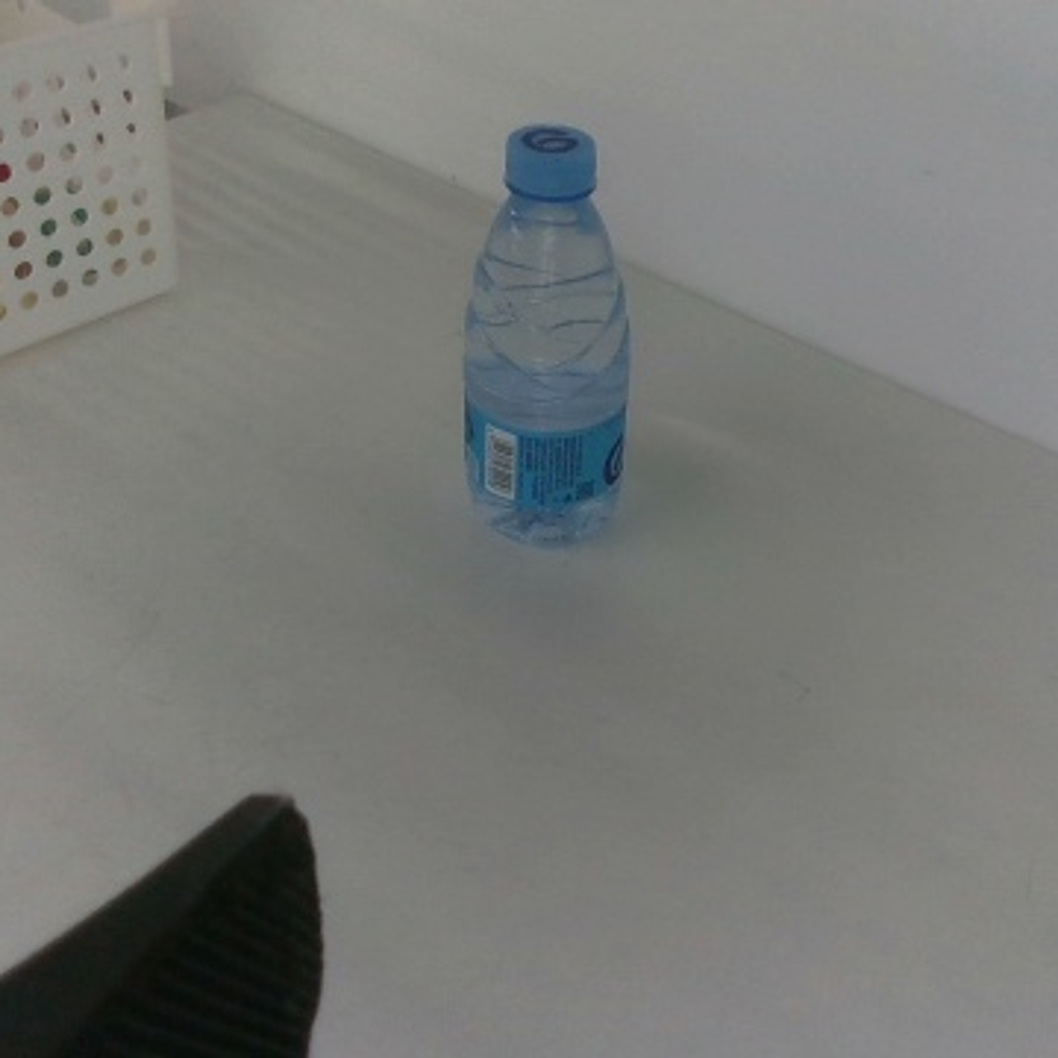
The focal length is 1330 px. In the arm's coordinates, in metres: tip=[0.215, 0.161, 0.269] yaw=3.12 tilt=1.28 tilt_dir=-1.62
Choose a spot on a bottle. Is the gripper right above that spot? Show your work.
Bottle: pixel (548, 336)
Where the gripper would land: below the image
Error right in the image: about -0.034 m
Error up in the image: about 0.350 m
Image right, in the arm's axes = (cos(yaw), sin(yaw)) = (cos(3.12), sin(3.12)) = (-1.000, 0.022)
Image up, in the arm's axes = (-sin(yaw), cos(yaw)) = (-0.022, -1.000)
Move = error right * image right + error up * image up = -0.034 * (-1.000, 0.022) + 0.350 * (-0.022, -1.000) = (0.026, -0.351) m
New position = tip + move = (0.215, 0.161) + (0.026, -0.351) = (0.241, -0.190) m
Distance to move = sqrt(0.026^2 + (-0.351)^2) = 0.352 m
Lined up (within 0.02 m)? 0.352 >= 0.02, so no
